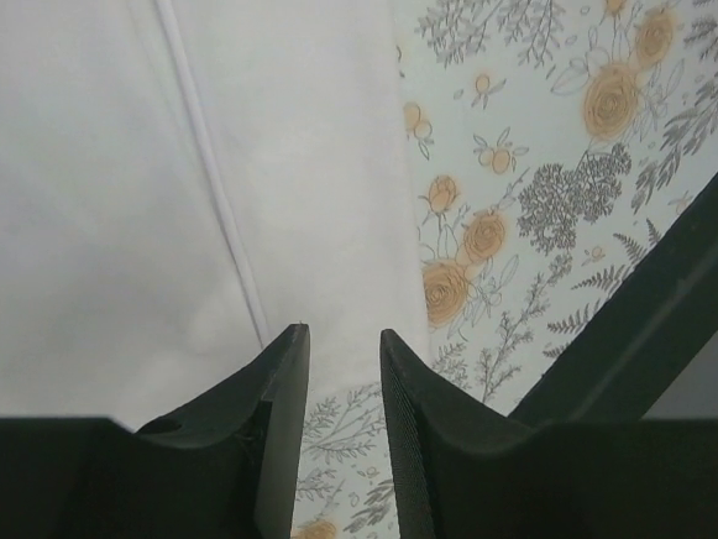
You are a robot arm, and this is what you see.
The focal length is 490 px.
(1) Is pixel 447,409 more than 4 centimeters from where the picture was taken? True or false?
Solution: True
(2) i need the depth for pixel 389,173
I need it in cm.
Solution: 24.2 centimeters
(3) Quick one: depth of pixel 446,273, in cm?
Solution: 27.5 centimeters
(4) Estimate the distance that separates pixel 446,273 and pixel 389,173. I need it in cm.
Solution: 6.9 centimeters
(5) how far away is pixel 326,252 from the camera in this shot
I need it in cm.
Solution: 24.3 centimeters
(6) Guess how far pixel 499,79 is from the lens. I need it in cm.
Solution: 24.9 centimeters
